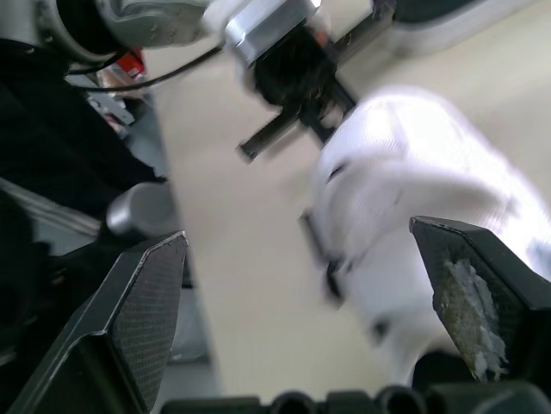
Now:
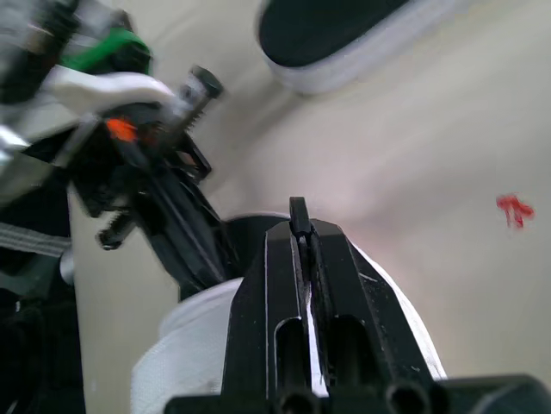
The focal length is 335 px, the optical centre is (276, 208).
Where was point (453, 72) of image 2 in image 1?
[538, 37]
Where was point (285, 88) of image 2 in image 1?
[386, 50]
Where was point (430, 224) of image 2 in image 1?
[527, 144]
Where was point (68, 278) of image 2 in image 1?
[117, 228]
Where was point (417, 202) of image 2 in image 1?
[515, 129]
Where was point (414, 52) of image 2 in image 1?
[502, 22]
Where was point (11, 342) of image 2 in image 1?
[81, 275]
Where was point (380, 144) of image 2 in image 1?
[477, 90]
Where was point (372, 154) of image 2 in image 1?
[471, 97]
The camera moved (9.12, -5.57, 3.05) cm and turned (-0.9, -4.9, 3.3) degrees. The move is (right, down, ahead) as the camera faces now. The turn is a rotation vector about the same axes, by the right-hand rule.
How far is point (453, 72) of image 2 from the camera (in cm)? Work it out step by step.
In image 1: (538, 37)
Lens distortion: too large to triangulate
Estimated depth ~ 16.3 cm
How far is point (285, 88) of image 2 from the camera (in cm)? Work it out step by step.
In image 1: (386, 50)
Lens distortion: small
Corrected for the turn = (386, 50) rotated by (0.9, 4.9, -3.3) degrees = (410, 31)
Disparity in x = 410 - 285 = 125 px
Pixels from centre = 410 - 276 = 134 px
Depth = (focal length * move right - pixels from centre * move ahead) / disparity = (335 * 9.12 - 134 * 3.05) / 125 = (3055.2 - 408.7) / 125 = 2646.5 / 125 = 21.2 cm
